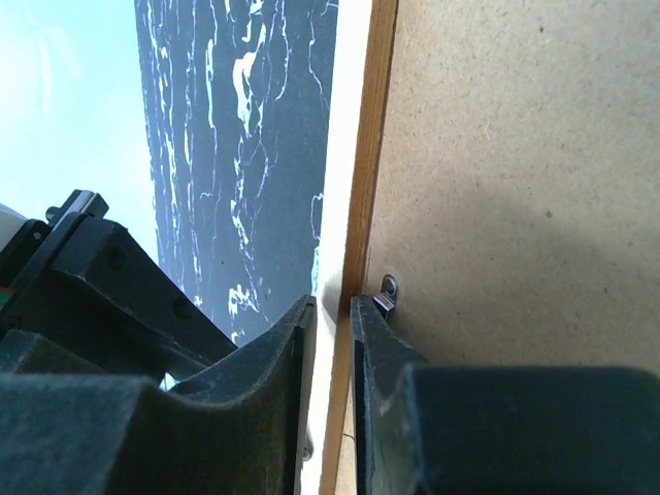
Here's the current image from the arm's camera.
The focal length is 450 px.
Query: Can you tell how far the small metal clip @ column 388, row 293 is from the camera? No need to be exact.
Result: It's roughly 5 inches from the lens.
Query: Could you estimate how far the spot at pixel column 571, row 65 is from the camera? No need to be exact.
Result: Somewhere near 3 inches.
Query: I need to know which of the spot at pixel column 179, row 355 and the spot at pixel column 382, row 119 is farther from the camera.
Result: The spot at pixel column 179, row 355, by depth.
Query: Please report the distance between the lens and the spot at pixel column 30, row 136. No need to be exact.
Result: Roughly 18 inches.
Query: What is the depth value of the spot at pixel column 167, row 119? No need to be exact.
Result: That's 15 inches.
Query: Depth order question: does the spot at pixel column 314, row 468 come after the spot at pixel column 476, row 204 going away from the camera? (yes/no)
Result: yes
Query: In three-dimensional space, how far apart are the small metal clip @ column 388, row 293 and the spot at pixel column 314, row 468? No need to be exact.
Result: Somewhere around 4 inches.
